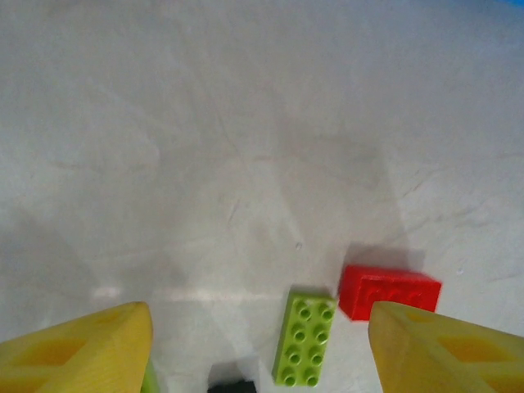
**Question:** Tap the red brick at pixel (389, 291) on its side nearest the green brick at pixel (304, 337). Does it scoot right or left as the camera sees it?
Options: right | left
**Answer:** right

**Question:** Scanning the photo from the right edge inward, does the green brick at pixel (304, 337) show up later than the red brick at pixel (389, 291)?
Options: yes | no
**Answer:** yes

